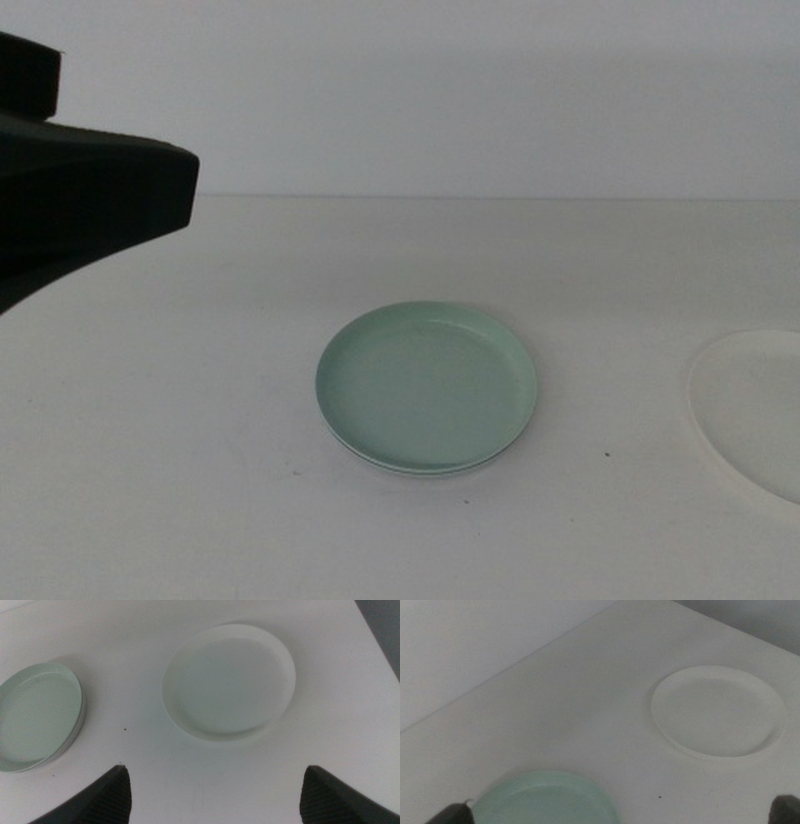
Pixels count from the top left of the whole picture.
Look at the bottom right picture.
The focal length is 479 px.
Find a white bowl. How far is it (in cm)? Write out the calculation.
Location: (718, 712)
Edges: (651, 711), (784, 711)
Span in the image = 784 - 651 = 133 px
Real span ≈ 18.7 cm
Depth = focal length · real span / span in the image = 479 · 18.7 / 133 = 67.3 cm
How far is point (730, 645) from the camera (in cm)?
81.1
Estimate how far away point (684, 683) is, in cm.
74.2
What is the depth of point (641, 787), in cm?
62.0
